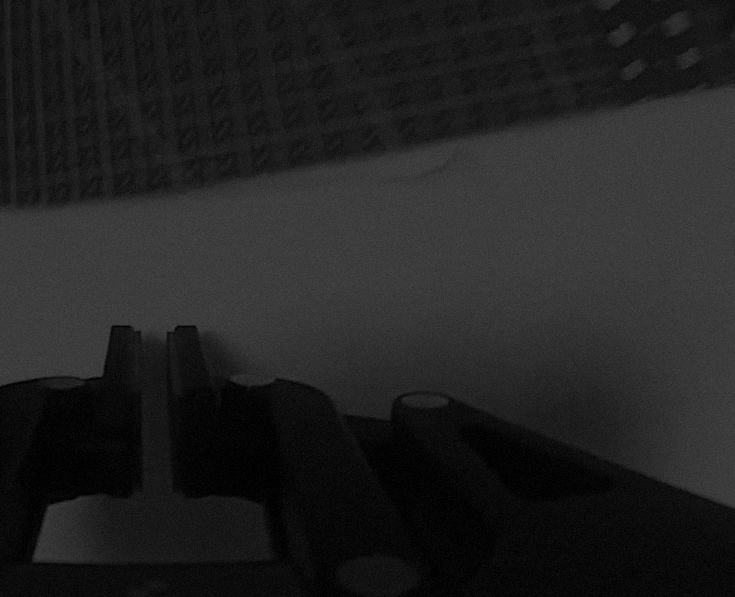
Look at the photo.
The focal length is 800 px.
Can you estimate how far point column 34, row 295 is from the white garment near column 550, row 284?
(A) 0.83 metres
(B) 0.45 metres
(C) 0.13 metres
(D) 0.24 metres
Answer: (C) 0.13 metres
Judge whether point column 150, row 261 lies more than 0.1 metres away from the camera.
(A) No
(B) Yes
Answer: (B) Yes
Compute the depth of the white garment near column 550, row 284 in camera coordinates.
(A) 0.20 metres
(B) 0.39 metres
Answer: (A) 0.20 metres
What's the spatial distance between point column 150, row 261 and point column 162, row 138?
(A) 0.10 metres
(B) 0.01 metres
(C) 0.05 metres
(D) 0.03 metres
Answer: (C) 0.05 metres
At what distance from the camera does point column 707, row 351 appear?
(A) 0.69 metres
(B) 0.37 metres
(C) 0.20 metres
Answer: (C) 0.20 metres
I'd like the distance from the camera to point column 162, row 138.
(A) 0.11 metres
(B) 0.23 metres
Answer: (B) 0.23 metres
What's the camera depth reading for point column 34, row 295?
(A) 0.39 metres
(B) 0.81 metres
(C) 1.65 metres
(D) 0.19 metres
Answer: (D) 0.19 metres
